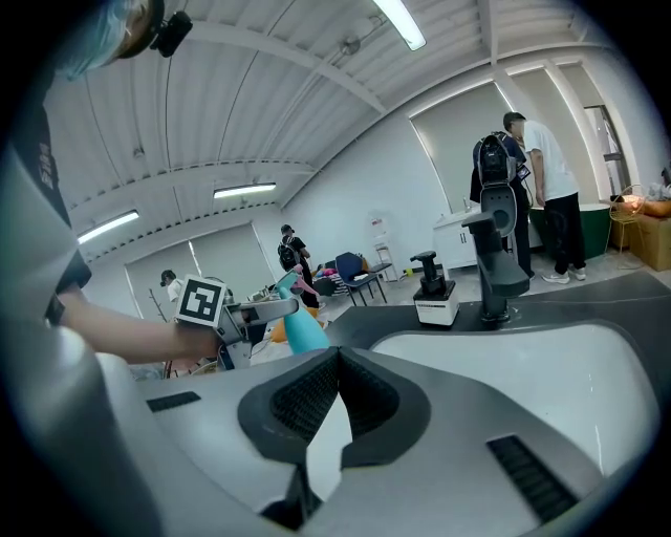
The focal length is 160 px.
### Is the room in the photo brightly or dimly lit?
Brightly

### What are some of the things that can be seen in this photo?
Gripper, bottle, people, chair, sink, ceiling lights, window blinds

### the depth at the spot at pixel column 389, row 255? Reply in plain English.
The camera's distance to the spot at pixel column 389, row 255 comes out to 2.36m.

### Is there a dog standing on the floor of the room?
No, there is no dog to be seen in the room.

